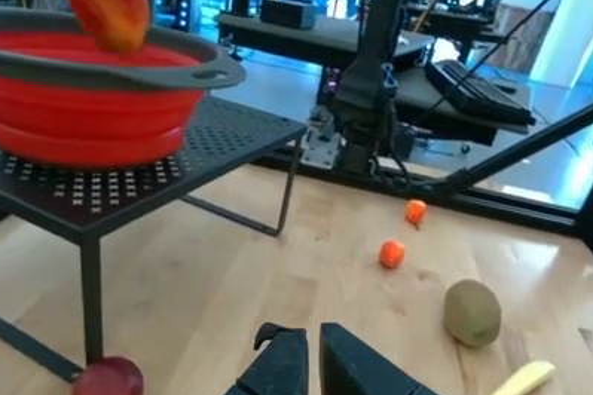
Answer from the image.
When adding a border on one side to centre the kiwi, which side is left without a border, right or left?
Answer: left
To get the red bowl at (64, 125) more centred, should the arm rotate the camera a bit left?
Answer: yes
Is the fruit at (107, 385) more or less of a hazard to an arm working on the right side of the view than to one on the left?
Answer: less
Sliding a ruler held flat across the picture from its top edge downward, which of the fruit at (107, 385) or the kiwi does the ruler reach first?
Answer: the kiwi
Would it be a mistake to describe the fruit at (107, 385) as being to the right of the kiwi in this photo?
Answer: yes
